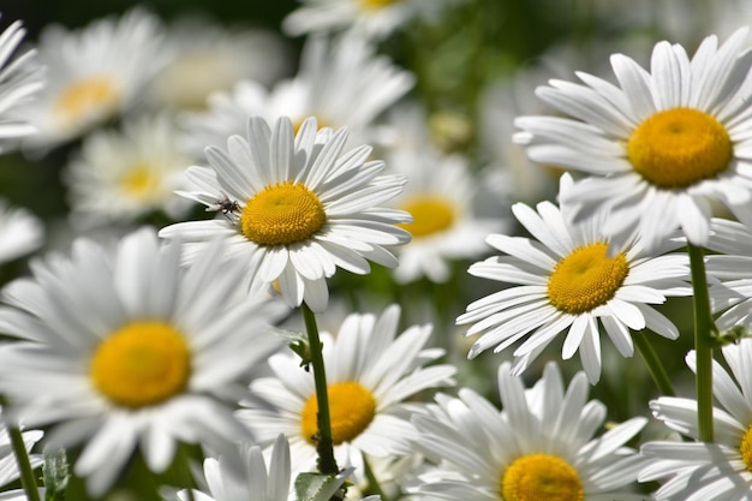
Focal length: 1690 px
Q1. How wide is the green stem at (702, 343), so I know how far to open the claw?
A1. ~0.3 centimetres

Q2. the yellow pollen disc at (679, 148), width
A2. ~2.1 centimetres

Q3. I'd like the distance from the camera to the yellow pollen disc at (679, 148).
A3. ~34.3 centimetres

